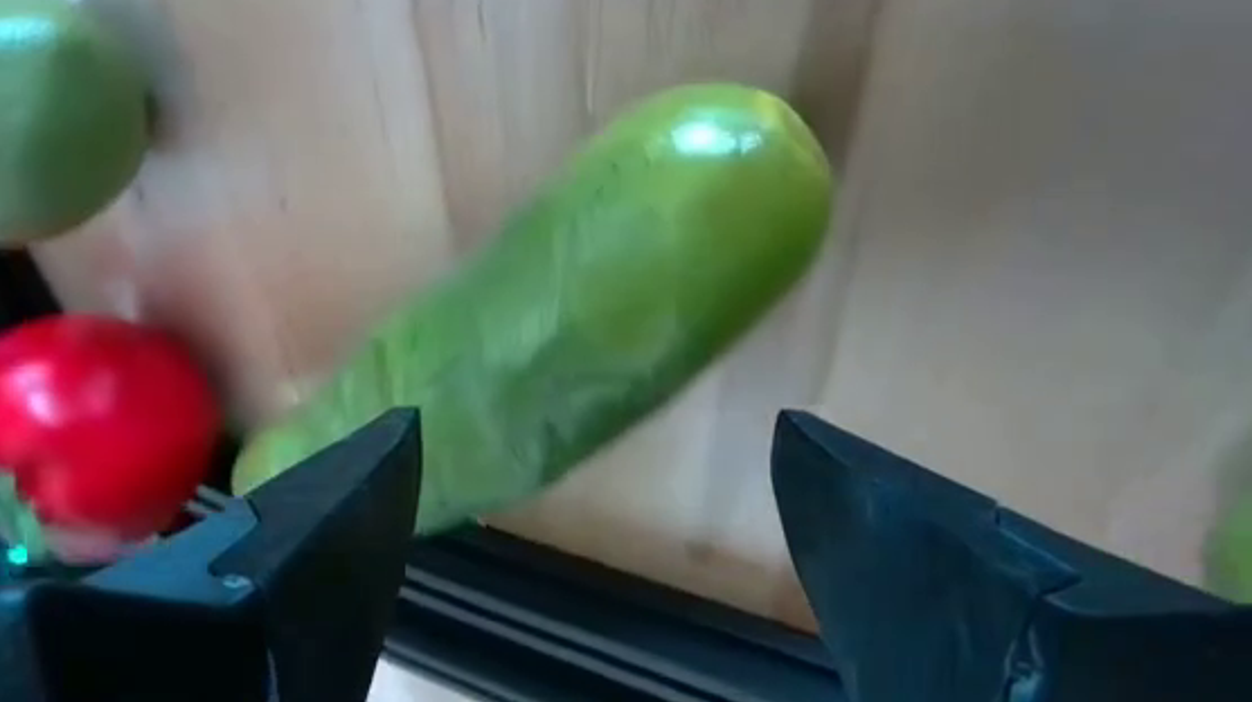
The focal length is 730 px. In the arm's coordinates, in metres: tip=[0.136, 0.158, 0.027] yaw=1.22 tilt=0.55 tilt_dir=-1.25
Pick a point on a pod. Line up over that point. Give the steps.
Pod: pixel (586, 295)
Spot straight below the gripper: (622, 408)
Error right in the image ~ -0.007 m
Error up in the image ~ 0.017 m
Image right, in the arm's axes = (cos(yaw), sin(yaw)) = (cos(1.22), sin(1.22)) = (0.344, 0.939)
Image up, in the arm's axes = (-sin(yaw), cos(yaw)) = (-0.939, 0.344)
Move = error right * image right + error up * image up = -0.007 * (0.344, 0.939) + 0.017 * (-0.939, 0.344) = (-0.018, -0.001) m
New position = tip + move = (0.136, 0.158) + (-0.018, -0.001) = (0.118, 0.157) m
Length of the move = sqrt((-0.018)**2 + (-0.001)**2) = 0.018 m
Lined up before the move (within 0.02 m)? 0.018 < 0.02, so yes
